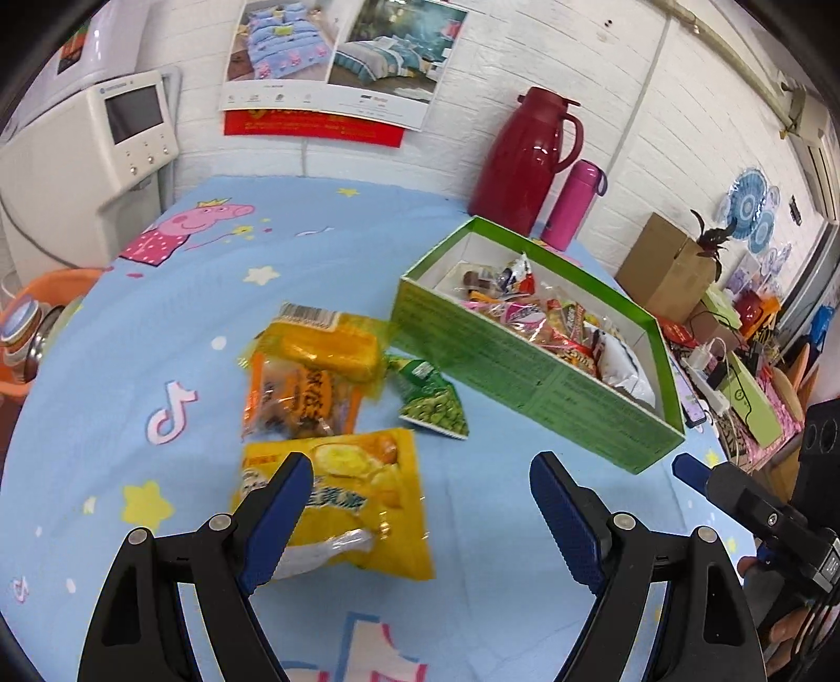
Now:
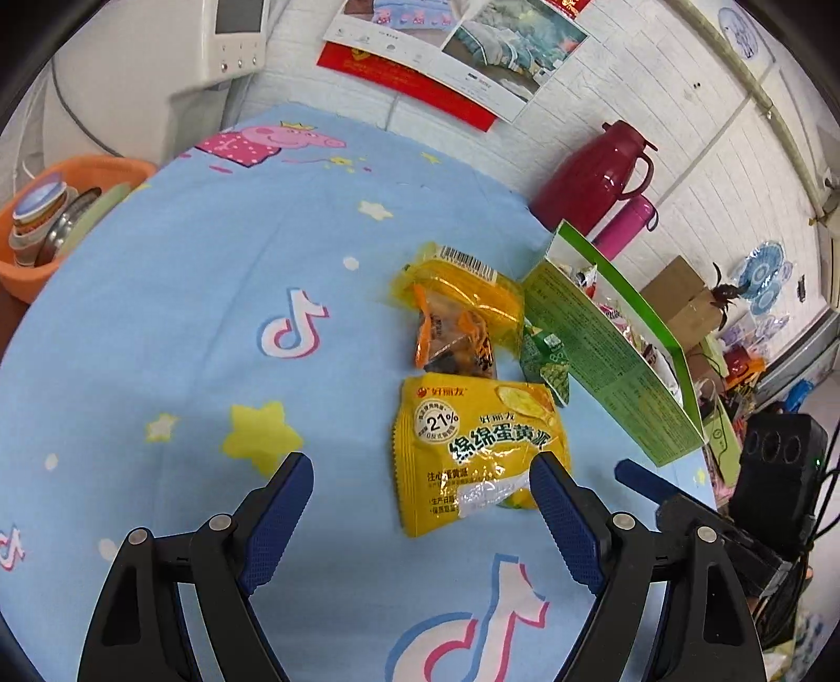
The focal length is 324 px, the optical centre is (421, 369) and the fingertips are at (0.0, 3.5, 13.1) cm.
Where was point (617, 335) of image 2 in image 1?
[515, 340]
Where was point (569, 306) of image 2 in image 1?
[449, 323]
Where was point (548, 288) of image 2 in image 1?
[419, 309]
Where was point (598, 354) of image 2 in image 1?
[503, 367]
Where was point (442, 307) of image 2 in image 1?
[276, 370]
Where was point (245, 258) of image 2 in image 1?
[141, 361]
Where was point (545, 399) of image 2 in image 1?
[384, 449]
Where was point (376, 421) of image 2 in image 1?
[226, 486]
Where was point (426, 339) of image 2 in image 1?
[254, 409]
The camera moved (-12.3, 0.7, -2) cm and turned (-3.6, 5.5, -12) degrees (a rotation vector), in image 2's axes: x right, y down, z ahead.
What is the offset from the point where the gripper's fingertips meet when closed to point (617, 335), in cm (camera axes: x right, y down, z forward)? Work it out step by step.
Same point in image 1: (515, 340)
Lens distortion: too large to triangulate
Depth by eye ≈ 24.6 cm
Right of the camera ≈ 17.2 cm
Down from the camera ≈ -3.0 cm
Offset = (right, down, depth) − fingertips = (17.2, -3.0, 24.6) − (0.0, 3.5, 13.1) = (17.2, -6.5, 11.5) cm
Is that point where the fingertips would close? no
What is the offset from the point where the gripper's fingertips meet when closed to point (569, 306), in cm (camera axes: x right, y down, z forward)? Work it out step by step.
Same point in image 1: (449, 323)
Lens distortion: too large to triangulate
Depth by eye ≈ 25.6 cm
Right of the camera ≈ 12.9 cm
Down from the camera ≈ -5.4 cm
Offset = (right, down, depth) − fingertips = (12.9, -5.4, 25.6) − (0.0, 3.5, 13.1) = (12.9, -8.9, 12.5) cm
Is that point where the fingertips would close? no
